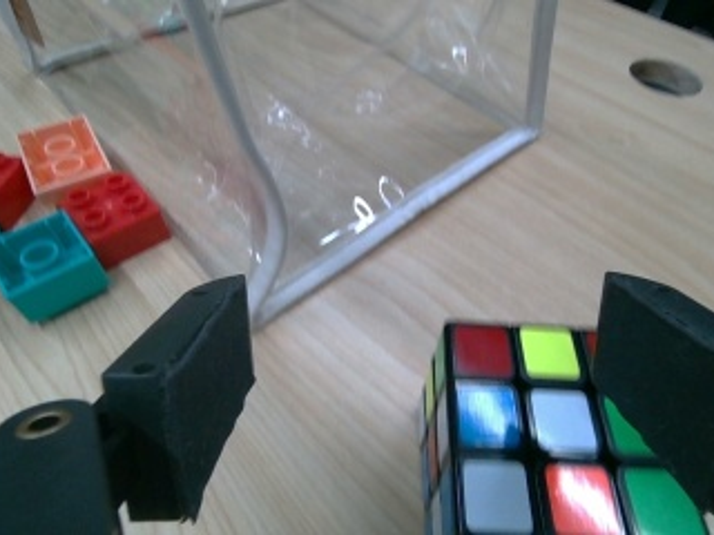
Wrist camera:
the red block at (114, 210) z-depth - 0.207 meters
estimated width of the red block at (114, 210) - 0.029 meters
